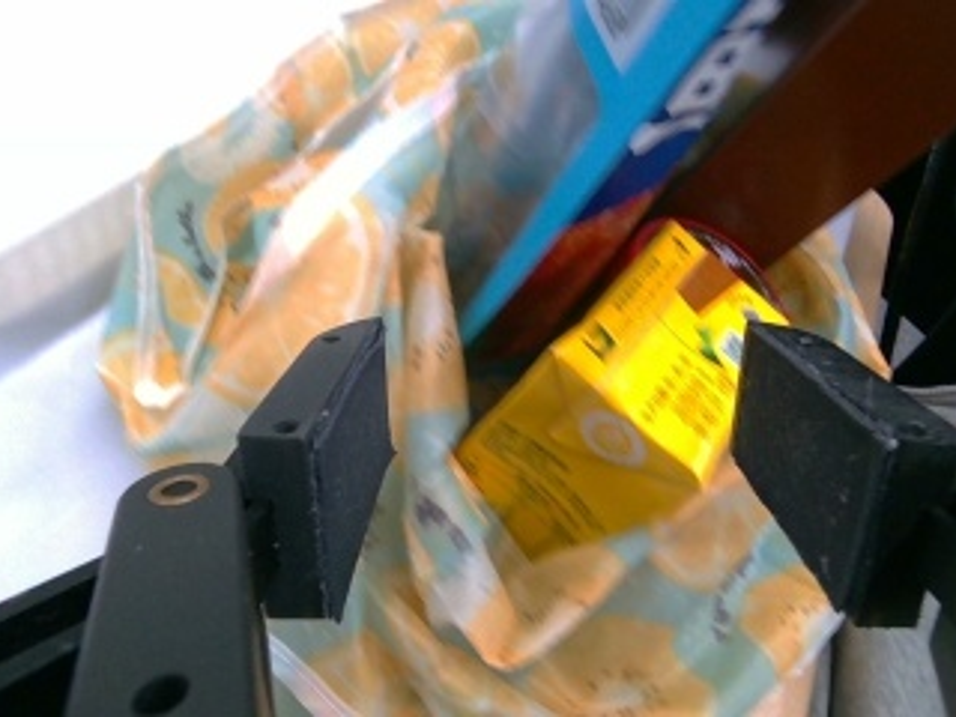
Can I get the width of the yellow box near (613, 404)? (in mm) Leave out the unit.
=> 40
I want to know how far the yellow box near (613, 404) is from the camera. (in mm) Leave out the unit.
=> 128
